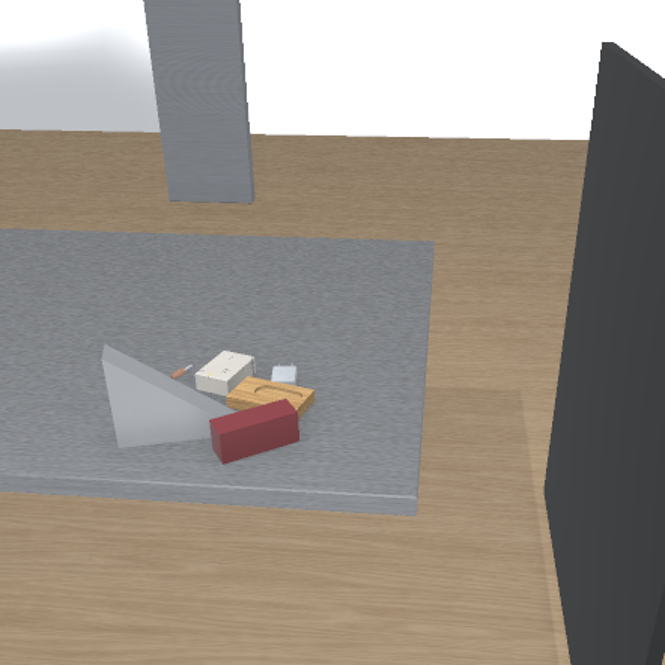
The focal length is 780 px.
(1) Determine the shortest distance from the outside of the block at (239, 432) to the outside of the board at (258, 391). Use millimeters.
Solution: 13
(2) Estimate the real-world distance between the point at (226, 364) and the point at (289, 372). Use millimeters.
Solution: 92
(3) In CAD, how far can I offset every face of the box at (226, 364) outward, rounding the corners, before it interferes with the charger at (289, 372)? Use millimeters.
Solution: 28
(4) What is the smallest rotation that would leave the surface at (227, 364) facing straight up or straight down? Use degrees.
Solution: 0
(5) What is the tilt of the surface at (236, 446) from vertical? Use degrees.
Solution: 0
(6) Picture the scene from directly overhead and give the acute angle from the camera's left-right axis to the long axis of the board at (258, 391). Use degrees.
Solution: 24
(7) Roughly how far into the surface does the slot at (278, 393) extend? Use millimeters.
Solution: 5
